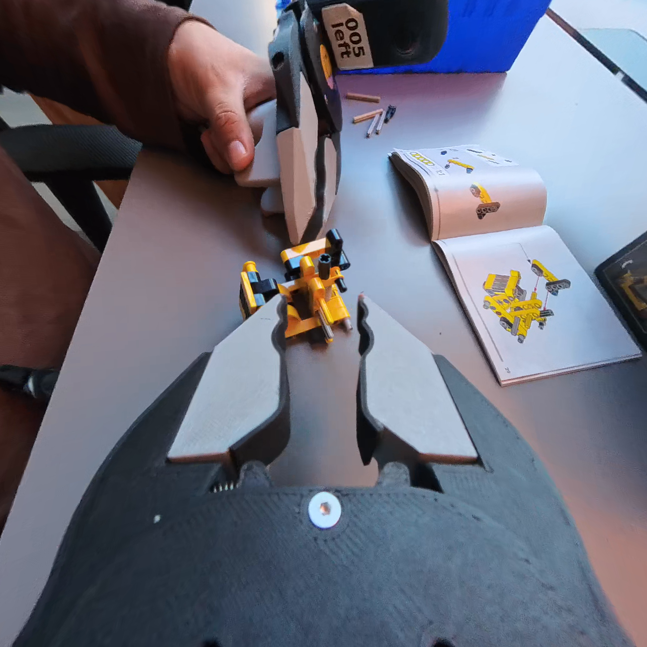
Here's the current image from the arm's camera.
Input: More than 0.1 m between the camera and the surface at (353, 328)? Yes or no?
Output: yes
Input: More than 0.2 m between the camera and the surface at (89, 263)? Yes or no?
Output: yes
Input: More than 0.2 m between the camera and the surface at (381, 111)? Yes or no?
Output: yes
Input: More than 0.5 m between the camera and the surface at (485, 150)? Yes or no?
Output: no
